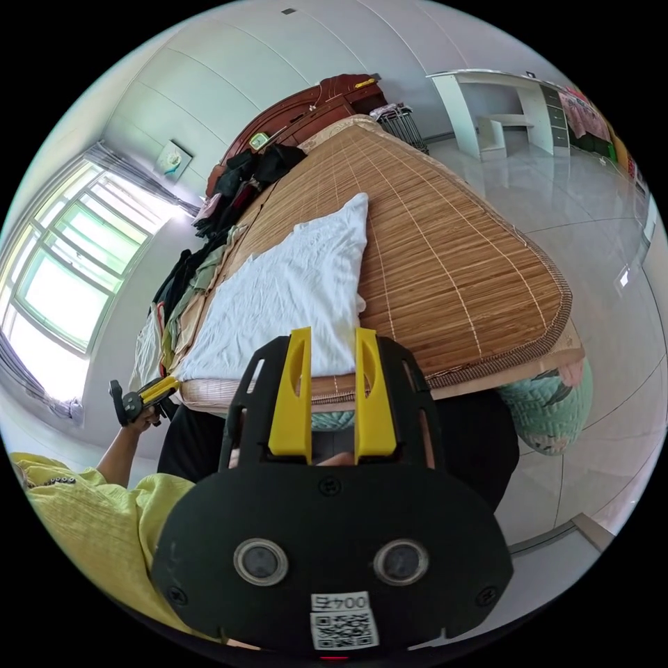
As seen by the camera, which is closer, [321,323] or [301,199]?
[321,323]

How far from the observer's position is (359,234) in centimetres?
29.3

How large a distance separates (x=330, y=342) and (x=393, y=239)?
19.4cm

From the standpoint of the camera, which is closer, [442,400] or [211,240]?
[442,400]

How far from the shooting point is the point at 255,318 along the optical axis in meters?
0.365

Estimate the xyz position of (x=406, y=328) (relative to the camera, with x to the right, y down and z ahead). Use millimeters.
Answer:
(66, -11, 174)

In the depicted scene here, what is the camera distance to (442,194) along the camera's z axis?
249 mm

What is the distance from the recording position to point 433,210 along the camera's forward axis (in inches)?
9.63

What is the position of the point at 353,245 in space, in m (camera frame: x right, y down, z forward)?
(0.027, -0.141, 0.274)

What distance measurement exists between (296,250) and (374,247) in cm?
20.3

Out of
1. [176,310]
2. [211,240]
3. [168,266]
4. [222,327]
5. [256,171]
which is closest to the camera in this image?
[222,327]

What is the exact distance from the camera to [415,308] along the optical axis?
17.6 cm

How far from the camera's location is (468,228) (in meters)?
0.194

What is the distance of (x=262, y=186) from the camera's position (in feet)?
4.210

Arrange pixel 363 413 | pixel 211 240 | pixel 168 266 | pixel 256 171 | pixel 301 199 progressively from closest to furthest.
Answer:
pixel 363 413
pixel 301 199
pixel 211 240
pixel 256 171
pixel 168 266

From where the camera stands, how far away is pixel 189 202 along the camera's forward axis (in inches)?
68.07

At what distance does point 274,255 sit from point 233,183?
1.477 m

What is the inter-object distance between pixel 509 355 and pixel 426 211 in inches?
10.01

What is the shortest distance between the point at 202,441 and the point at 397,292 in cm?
55.6

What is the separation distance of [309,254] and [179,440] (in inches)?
22.39

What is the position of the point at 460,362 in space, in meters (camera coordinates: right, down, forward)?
(0.104, 0.019, 0.142)

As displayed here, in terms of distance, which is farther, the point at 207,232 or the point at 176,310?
the point at 207,232

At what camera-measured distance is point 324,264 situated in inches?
11.69
